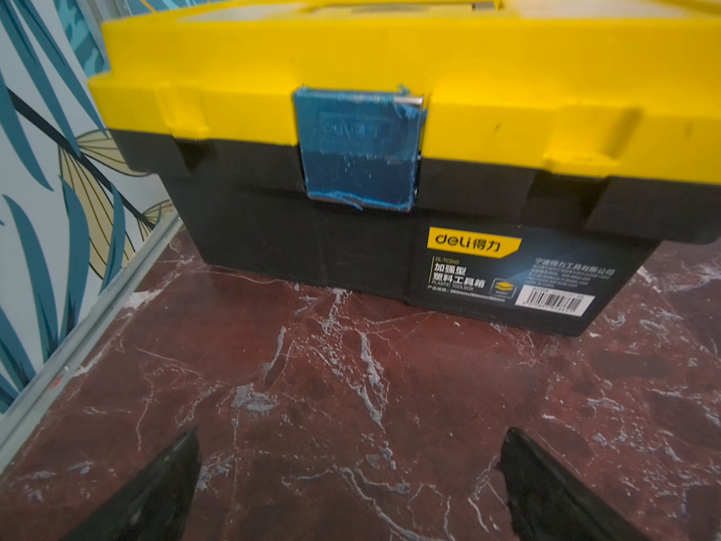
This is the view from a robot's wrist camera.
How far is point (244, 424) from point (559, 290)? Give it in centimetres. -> Approximately 21.7 cm
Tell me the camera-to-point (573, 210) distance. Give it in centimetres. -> Approximately 15.4 cm
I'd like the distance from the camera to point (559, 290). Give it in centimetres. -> Approximately 20.0 cm
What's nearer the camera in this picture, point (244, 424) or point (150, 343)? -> Point (244, 424)
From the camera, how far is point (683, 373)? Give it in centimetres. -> Approximately 21.4 cm
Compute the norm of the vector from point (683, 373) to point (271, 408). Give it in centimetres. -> Approximately 27.9 cm
